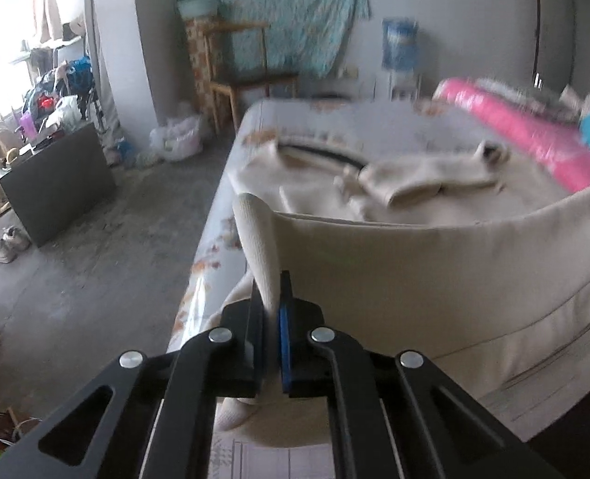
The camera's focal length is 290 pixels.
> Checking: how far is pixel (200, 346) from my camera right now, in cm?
7.1 cm.
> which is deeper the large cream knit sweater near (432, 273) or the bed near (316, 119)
It's the bed.
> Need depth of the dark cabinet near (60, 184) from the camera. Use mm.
946 mm.
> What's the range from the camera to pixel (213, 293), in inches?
I'd say 9.8 in.
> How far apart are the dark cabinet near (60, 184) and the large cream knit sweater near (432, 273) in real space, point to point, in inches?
My estimate is 55.0 in.
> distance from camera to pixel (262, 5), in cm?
Roughly 144.2 cm from the viewpoint.
